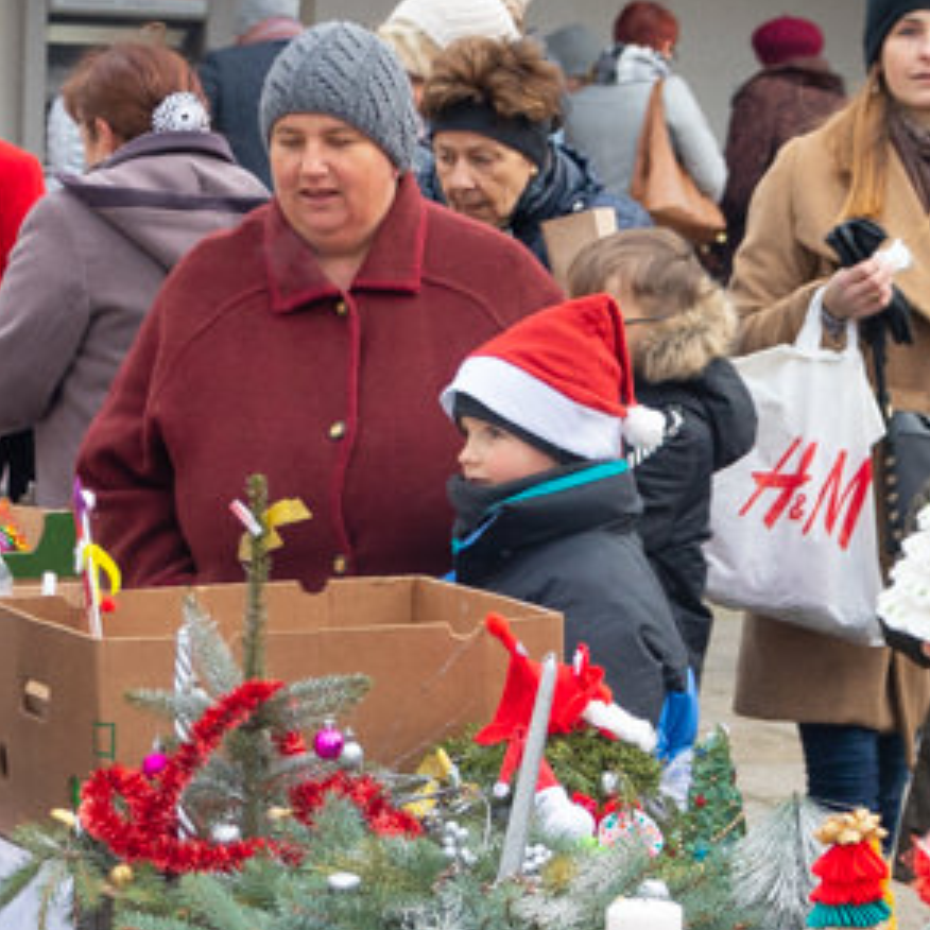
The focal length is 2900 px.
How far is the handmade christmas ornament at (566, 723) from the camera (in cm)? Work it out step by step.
Edges: (578, 647), (578, 845)
Actual span ≈ 21.8 cm
Span in pixels = 845 − 647 = 198 px
Depth = focal length × actual span ÷ span in pixels = 2900 × 21.8 ÷ 198 = 319.3 cm
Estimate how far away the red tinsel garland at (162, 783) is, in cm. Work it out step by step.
Edges: (80, 832), (369, 774)
Actual span ≈ 32.1 cm
Span in pixels = √((369 − 80)² + (832 − 774)²) = 295 px
Depth = focal length × actual span ÷ span in pixels = 2900 × 32.1 ÷ 295 = 315.6 cm
